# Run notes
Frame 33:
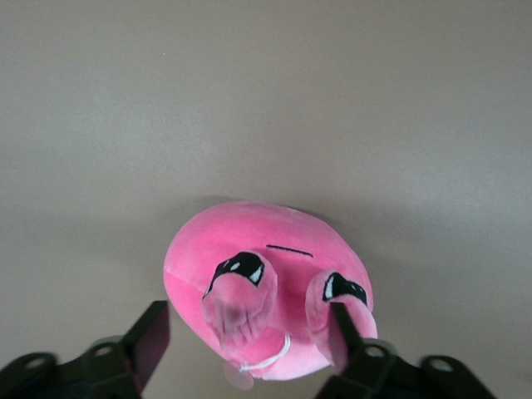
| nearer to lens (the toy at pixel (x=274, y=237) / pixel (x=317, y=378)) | The toy at pixel (x=274, y=237). |
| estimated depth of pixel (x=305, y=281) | 21.8 centimetres. |
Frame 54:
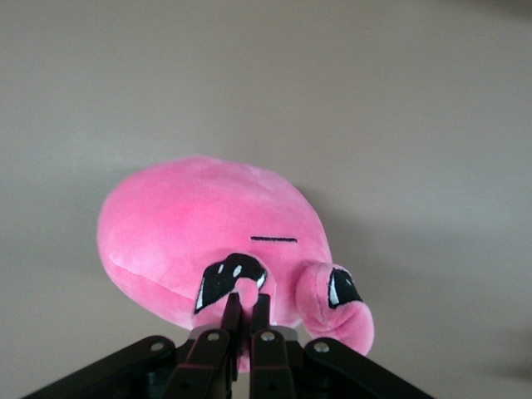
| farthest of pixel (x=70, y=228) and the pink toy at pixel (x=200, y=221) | Pixel (x=70, y=228). |
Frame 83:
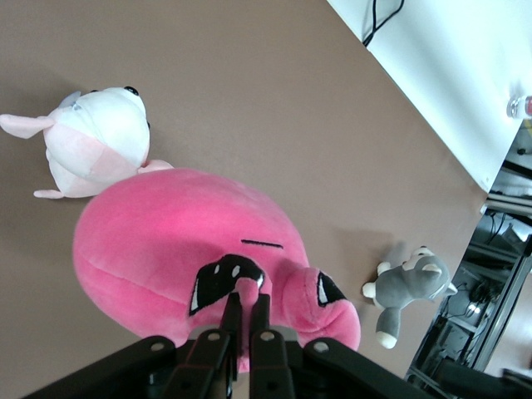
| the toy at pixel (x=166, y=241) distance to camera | 19.5 centimetres. |
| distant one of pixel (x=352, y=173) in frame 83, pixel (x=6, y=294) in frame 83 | Pixel (x=352, y=173) in frame 83. |
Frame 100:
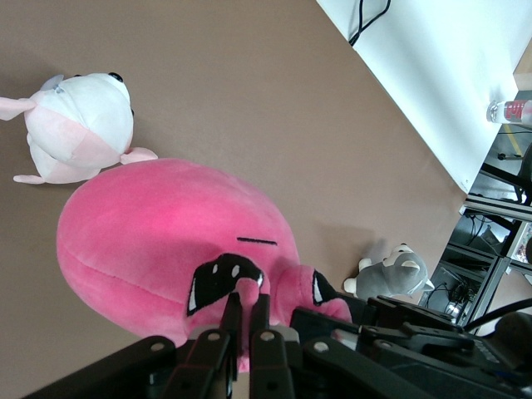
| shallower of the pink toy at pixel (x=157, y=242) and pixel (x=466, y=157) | The pink toy at pixel (x=157, y=242). |
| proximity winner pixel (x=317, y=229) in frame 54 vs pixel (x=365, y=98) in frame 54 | Pixel (x=317, y=229) in frame 54. |
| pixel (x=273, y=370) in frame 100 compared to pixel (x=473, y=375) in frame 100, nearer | Pixel (x=273, y=370) in frame 100. |
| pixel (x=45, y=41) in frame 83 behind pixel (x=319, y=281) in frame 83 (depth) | 22.3 centimetres. |
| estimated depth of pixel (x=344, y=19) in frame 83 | 64.4 centimetres. |
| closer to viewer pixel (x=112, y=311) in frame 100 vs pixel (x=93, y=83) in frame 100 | Pixel (x=112, y=311) in frame 100. |
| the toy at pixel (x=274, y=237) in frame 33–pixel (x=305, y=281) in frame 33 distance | 4.0 centimetres. |
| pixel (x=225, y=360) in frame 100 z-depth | 11.0 centimetres. |
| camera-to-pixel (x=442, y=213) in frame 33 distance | 36.4 centimetres. |
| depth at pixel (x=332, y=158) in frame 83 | 70.5 centimetres. |
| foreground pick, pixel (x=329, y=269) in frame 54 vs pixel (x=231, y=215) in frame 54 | Pixel (x=329, y=269) in frame 54. |
